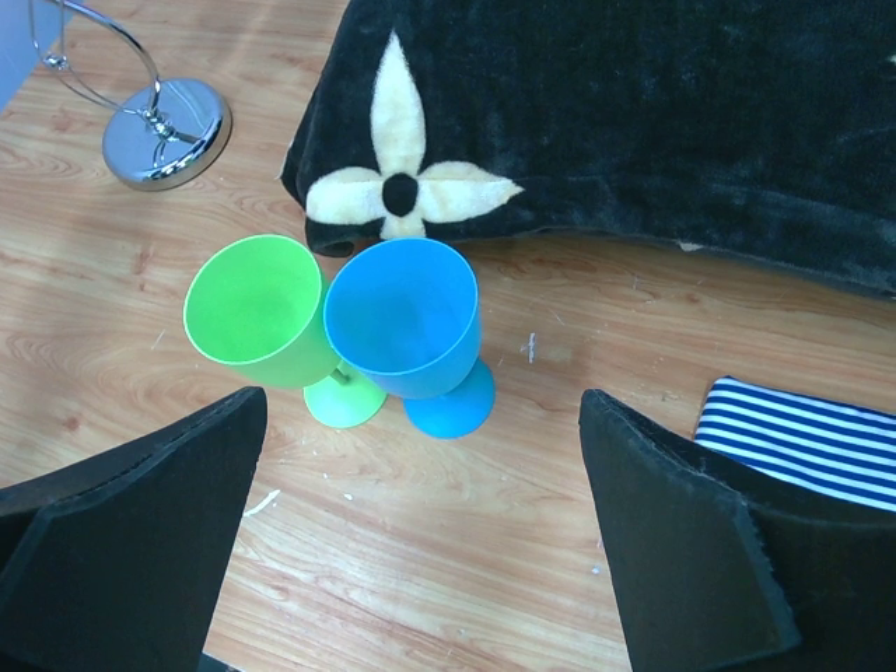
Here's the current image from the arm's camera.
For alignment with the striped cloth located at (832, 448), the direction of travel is right.
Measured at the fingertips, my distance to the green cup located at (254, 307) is 24.8 cm.
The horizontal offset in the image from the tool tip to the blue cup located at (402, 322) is 2.1 cm to the left.
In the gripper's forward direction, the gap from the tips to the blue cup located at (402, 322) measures 15.9 cm.
